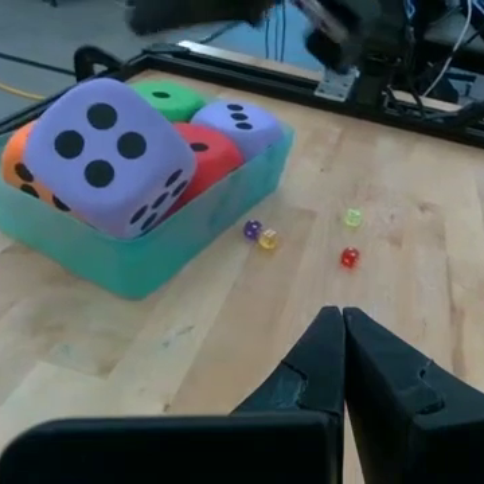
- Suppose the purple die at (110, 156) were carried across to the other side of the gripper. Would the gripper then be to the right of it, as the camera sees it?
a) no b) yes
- a
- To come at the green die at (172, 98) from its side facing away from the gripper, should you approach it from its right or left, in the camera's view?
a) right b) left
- b
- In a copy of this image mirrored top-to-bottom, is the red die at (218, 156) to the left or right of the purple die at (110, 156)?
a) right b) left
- a
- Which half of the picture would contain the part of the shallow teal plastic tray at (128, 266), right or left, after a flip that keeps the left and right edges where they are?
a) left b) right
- a
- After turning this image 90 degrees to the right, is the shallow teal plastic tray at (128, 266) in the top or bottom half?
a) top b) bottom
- a
